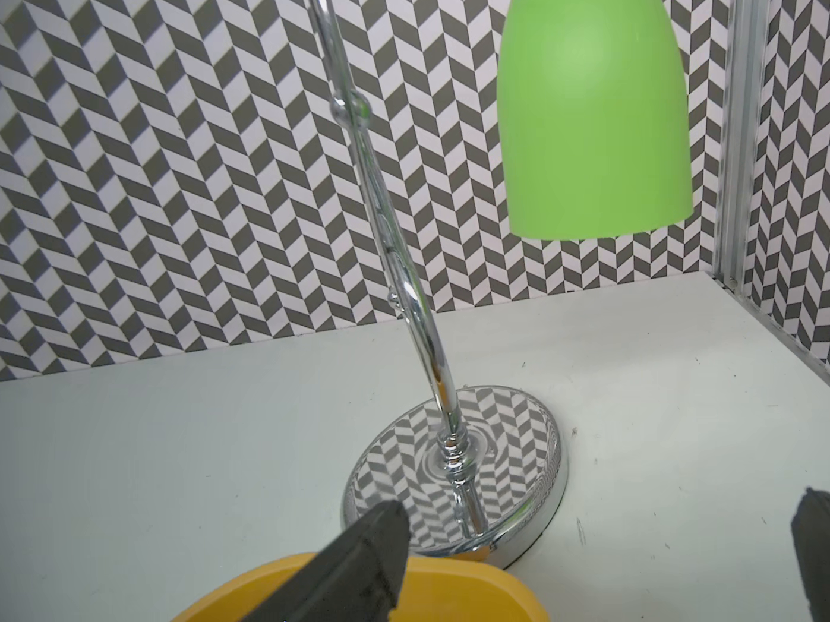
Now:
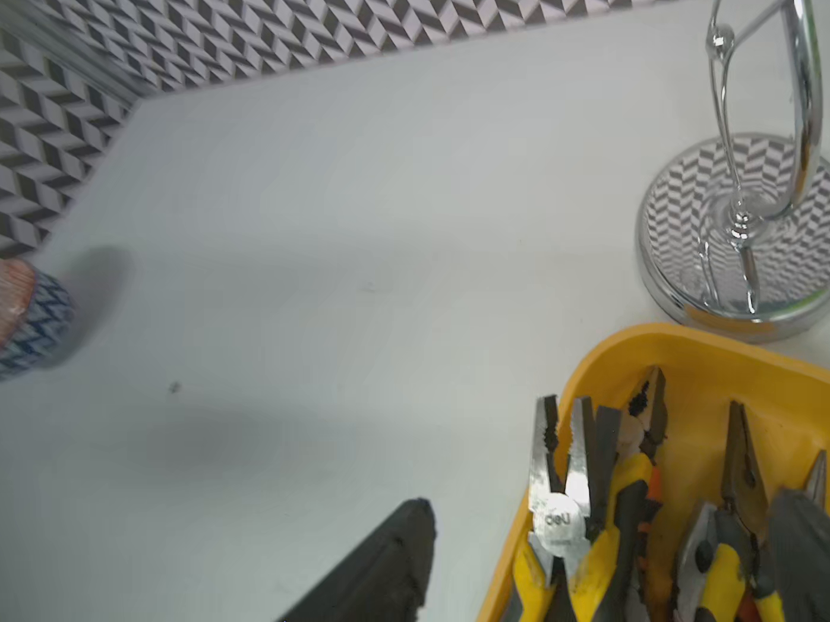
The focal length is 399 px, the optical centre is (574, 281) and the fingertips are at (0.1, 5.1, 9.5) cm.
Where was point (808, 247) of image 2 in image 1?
[516, 468]
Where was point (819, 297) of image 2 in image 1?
[525, 511]
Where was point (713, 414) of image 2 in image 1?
out of view
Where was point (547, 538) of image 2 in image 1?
out of view
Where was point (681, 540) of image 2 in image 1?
out of view
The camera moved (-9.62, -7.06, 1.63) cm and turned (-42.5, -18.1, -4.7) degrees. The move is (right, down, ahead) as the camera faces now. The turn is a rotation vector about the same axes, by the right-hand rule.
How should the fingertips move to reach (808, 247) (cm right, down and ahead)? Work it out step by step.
Match in image 1: (516, 468)
Lens distortion: small
With the camera's turn undone = (516, 468) rotated by (42.5, 18.1, 4.7) degrees = (647, 154)
Parallax in x = 647 − 808 = -161 px
Pixels from centre = 647 − 574 = 73 px
Depth = (focal length × move right − pixels from centre × move ahead) / parallax = (399 × (-9.62) − 73 × 1.63) / (-161) = (-3838.38 − 118.99) / (-161) = -3957.37 / (-161) = 24.6 cm
Right of the camera = (x − centre x) × depth / focal length = (808 − 574) × 24.6 / 399 = 14.4 cm
Down from the camera = (y − centre y) × depth / focal length = (247 − 281) × 24.6 / 399 = -2.1 cm
Offset = (right, down, depth) − fingertips = (14.4, -2.1, 24.6) − (0.1, 5.1, 9.5) = (14.3, -7.2, 15.1) cm
Between the fingers? no
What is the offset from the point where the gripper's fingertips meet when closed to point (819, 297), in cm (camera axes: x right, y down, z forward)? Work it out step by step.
Match in image 1: (525, 511)
Lens distortion: small
With the camera's turn undone = (525, 511) rotated by (42.5, 18.1, 4.7) degrees = (652, 192)
Parallax in x = 652 − 819 = -167 px
Pixels from centre = 652 − 574 = 78 px
Depth = (focal length × move right − pixels from centre × move ahead) / parallax = (399 × (-9.62) − 78 × 1.63) / (-167) = (-3838.38 − 127.14) / (-167) = -3965.52 / (-167) = 23.7 cm
Right of the camera ≈ 14.4 cm
Down from the camera ≈ 0.8 cm
Offset = (right, down, depth) − fingertips = (14.4, 0.8, 23.7) − (0.1, 5.1, 9.5) = (14.3, -4.3, 14.2) cm
Between the fingers? no
